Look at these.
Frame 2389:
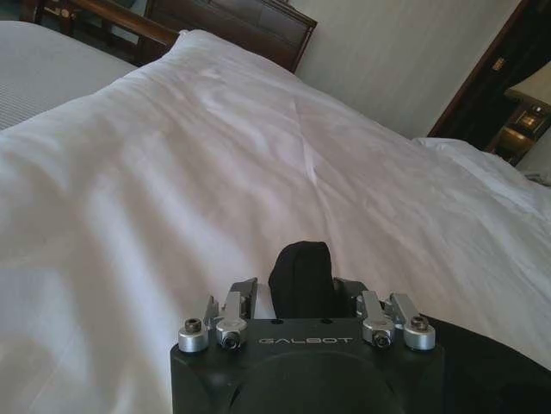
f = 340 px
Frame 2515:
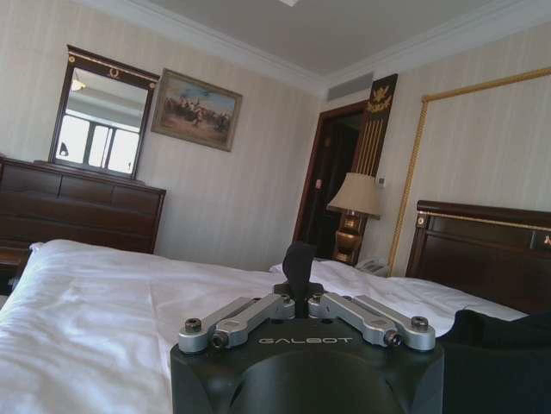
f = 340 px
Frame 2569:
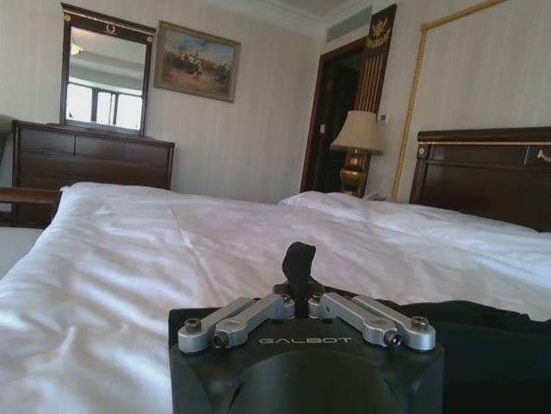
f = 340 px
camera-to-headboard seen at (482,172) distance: 2.031 m
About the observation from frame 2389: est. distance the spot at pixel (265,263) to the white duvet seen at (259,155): 0.221 m
